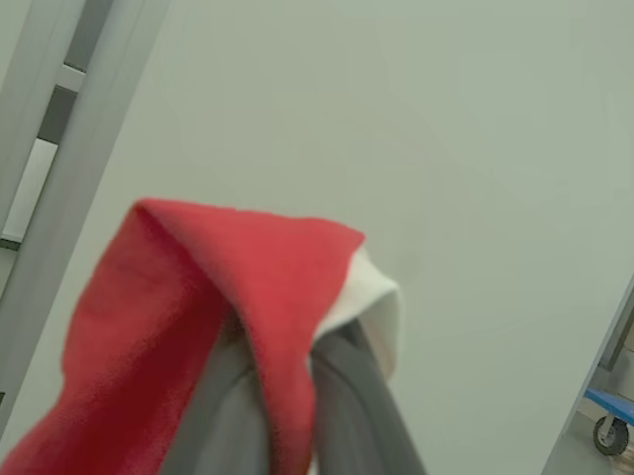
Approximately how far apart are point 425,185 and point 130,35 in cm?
32.0

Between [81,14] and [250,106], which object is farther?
[250,106]

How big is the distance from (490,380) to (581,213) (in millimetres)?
244

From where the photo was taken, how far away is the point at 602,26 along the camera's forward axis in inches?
25.61

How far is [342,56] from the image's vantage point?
46.8 cm

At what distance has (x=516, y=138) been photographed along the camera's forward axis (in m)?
0.627

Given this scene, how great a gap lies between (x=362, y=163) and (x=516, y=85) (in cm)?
20.7

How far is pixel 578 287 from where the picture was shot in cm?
81.1

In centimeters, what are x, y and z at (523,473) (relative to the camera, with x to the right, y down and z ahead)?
(31.3, 35.8, 90.0)

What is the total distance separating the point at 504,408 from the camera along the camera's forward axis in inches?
31.53

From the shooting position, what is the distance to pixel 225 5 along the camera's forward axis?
15.63 inches

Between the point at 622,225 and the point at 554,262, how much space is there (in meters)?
0.154

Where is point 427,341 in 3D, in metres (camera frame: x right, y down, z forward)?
(0.123, 0.116, 0.654)

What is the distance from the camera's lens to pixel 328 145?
0.489 m

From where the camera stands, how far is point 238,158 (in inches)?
17.47

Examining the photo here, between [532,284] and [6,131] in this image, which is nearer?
[6,131]

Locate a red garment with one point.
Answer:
(181, 282)

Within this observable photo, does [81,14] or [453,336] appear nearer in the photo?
[81,14]
